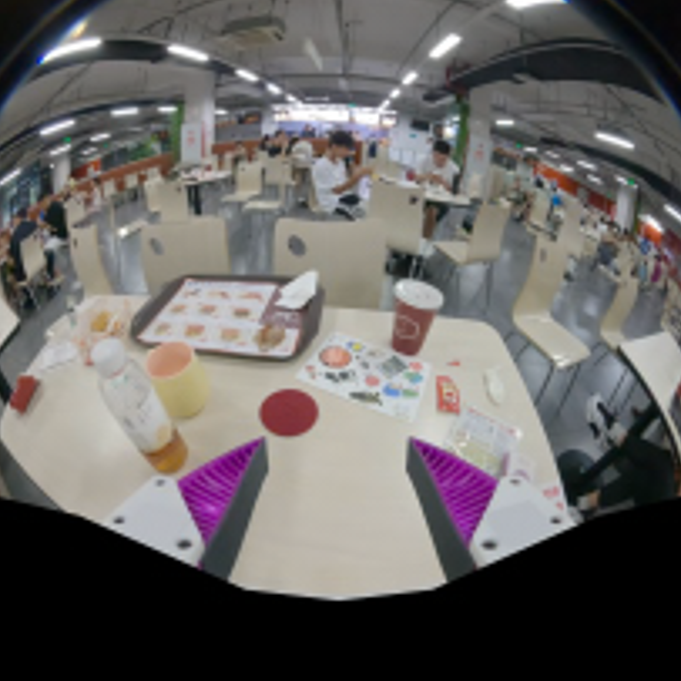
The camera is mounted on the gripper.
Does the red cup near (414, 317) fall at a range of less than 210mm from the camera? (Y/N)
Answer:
N
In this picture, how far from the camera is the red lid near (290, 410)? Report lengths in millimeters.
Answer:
441mm
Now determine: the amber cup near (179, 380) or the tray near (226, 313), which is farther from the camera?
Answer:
the tray
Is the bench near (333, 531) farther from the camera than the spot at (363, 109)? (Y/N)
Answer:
N
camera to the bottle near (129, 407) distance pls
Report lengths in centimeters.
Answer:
24.3cm
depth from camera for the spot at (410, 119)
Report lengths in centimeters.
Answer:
596.0cm
